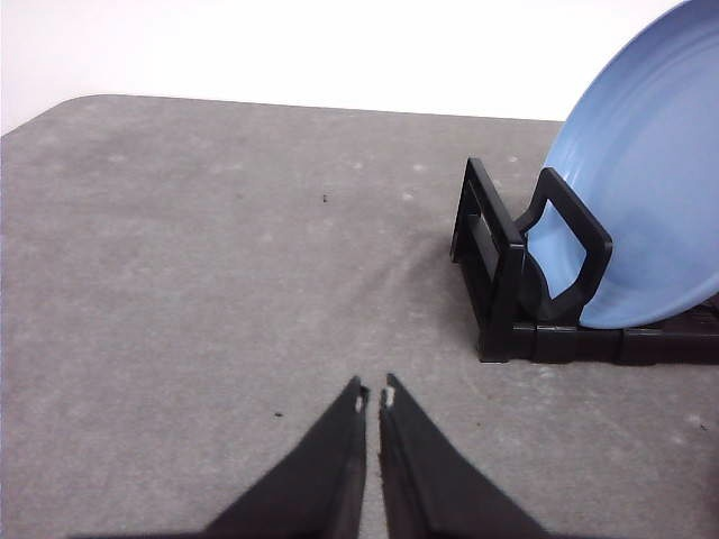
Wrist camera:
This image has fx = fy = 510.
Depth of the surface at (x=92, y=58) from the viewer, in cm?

Roughly 66.8 cm.

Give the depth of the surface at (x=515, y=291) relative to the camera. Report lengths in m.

Estimated at 0.273 m.

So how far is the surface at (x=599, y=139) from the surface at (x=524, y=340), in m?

Roughly 0.176 m.

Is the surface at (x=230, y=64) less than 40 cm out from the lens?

no

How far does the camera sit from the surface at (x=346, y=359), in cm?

Its depth is about 29.5 cm.

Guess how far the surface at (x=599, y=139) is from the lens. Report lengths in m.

Maybe 0.374 m.

